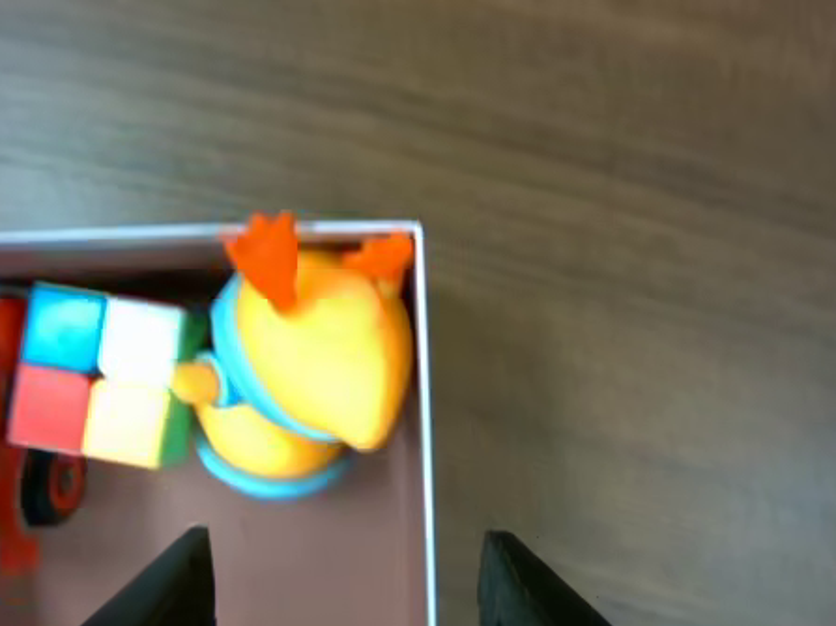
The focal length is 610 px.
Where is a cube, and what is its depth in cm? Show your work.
Position in the image: (51, 395)
Endpoints: (43, 447), (56, 370)
Span in the image = √((56 - 43)² + (447 - 370)²) = 78 px
Physical span ≈ 2.4 cm
Distance from the camera = focal length · physical span / span in the image = 610 · 2.4 / 78 = 18.8 cm
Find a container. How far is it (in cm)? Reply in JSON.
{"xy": [326, 563], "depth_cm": 22.9}
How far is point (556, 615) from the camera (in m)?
0.066
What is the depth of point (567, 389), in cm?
22.8
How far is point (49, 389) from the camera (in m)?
0.183
